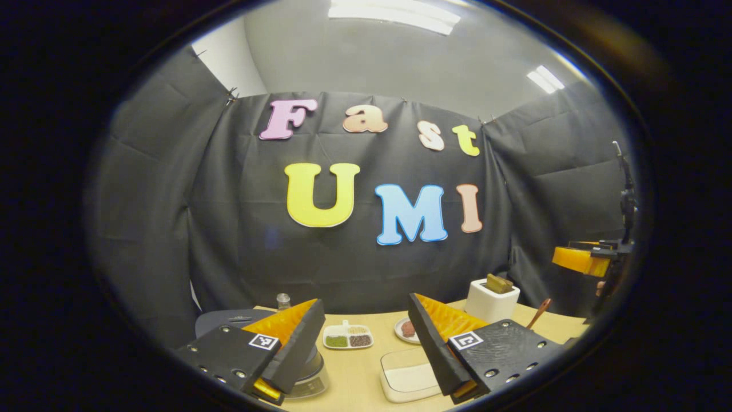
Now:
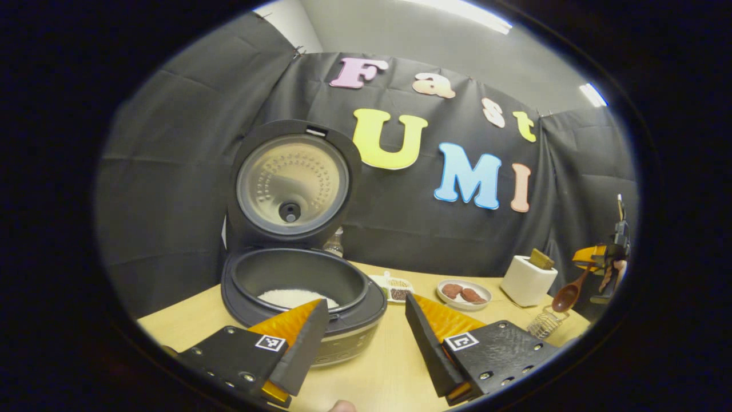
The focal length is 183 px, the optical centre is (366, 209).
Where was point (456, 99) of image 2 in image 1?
[388, 131]
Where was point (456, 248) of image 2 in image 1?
[412, 284]
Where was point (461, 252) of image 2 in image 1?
[418, 286]
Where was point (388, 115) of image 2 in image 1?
[318, 168]
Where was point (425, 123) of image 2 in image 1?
[357, 169]
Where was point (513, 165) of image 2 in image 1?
[457, 187]
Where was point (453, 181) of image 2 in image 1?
[394, 223]
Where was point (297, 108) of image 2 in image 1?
[230, 170]
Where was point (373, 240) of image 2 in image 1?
[327, 293]
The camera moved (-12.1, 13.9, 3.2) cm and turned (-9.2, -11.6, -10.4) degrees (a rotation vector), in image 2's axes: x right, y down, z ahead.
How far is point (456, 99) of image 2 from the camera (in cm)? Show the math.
Same point in image 1: (388, 131)
Lens distortion: too large to triangulate
Estimated depth ~ 83.5 cm
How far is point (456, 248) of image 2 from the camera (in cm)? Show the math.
Same point in image 1: (412, 284)
Lens distortion: too large to triangulate
Estimated depth ~ 87.5 cm
